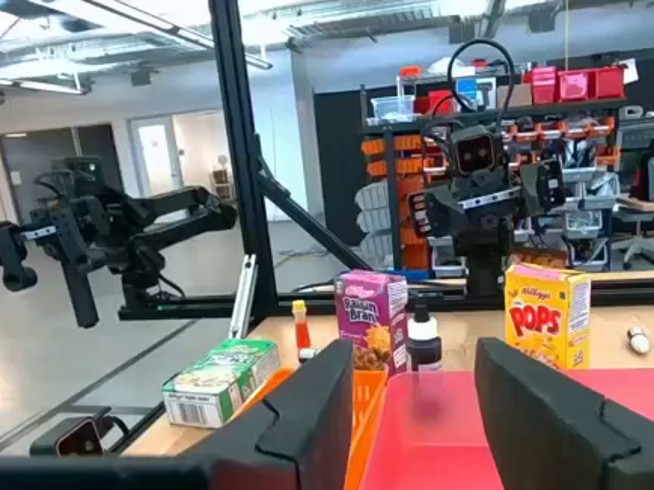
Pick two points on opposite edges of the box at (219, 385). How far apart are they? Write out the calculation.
True size: about 13.5 cm
Edges: (170, 421), (275, 345)
Size in the image = sqrt((275 - 170)^2 + (421 - 345)^2) = 130 px
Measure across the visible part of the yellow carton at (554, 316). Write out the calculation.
True size: about 8.1 cm
Edges: (505, 316), (589, 316)
Size in the image = 589 - 505 = 84 px
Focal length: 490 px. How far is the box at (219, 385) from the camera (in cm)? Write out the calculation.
Depth = focal length * true size / size in the image = 490 * 13.5 / 130 = 50.9 cm
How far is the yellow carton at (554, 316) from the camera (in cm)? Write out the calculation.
Depth = focal length * true size / size in the image = 490 * 8.1 / 84 = 47.2 cm
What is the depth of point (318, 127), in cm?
477.8
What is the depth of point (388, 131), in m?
2.80
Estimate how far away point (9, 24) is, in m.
4.37
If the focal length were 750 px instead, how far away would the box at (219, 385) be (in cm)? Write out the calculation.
Depth = focal length * true size / size in the image = 750 * 13.5 / 130 = 77.9 cm
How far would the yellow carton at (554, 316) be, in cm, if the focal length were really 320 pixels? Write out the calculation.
Depth = focal length * true size / size in the image = 320 * 8.1 / 84 = 30.9 cm
